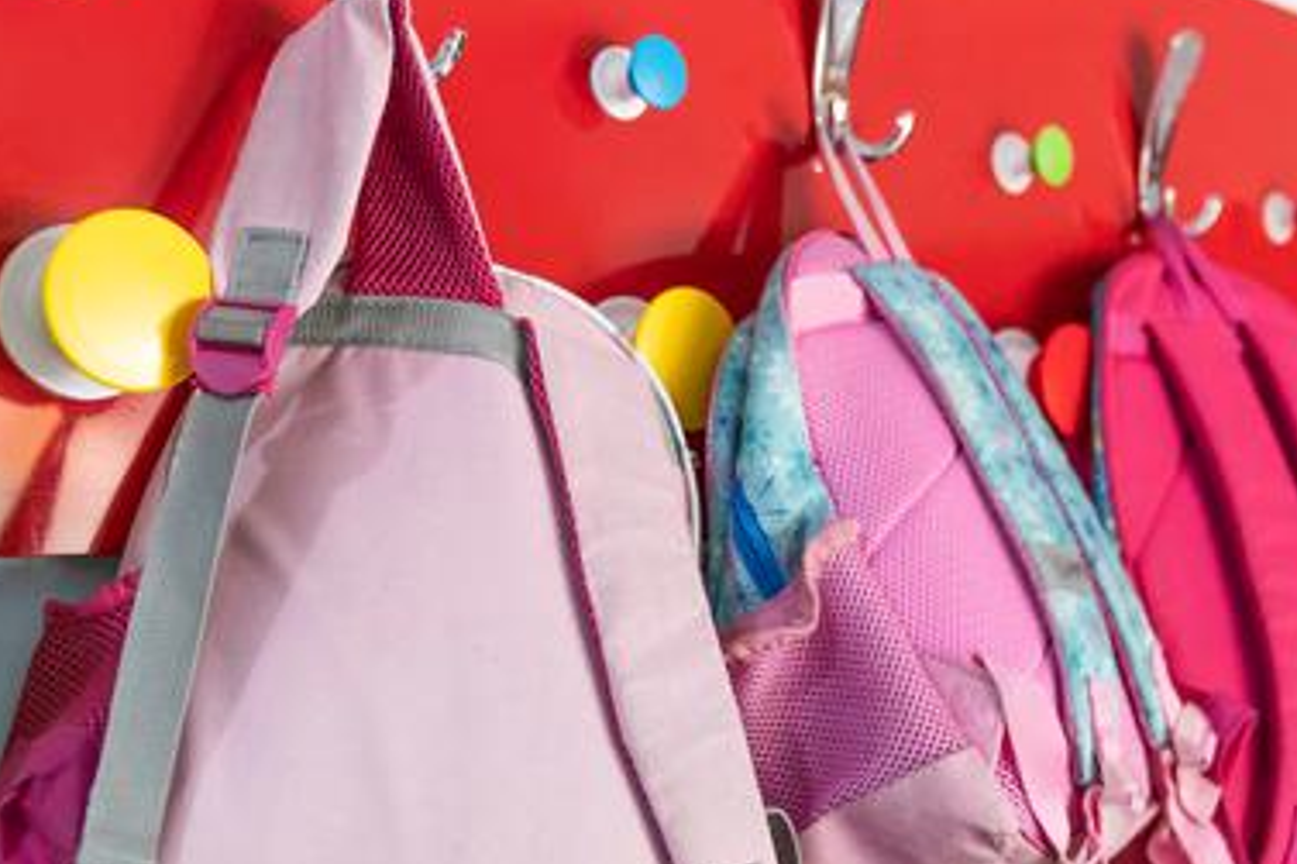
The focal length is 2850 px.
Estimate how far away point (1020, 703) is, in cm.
117.7
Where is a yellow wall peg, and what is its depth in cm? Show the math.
Pixel: (101, 304)
Opposite edges: (1, 339), (211, 270)
Size in pixels = √((211 − 1)² + (339 − 270)²) = 221 px
Real size ≈ 8.0 cm
Distance from the camera = focal length × real size / size in pixels = 2850 × 8.0 / 221 = 103.2 cm
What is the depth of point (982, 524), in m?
1.215
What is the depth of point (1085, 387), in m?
1.384
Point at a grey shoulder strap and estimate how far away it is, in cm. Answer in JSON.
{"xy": [184, 566], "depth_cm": 97.9}
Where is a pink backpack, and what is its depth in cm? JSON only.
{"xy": [927, 617], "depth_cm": 118.7}
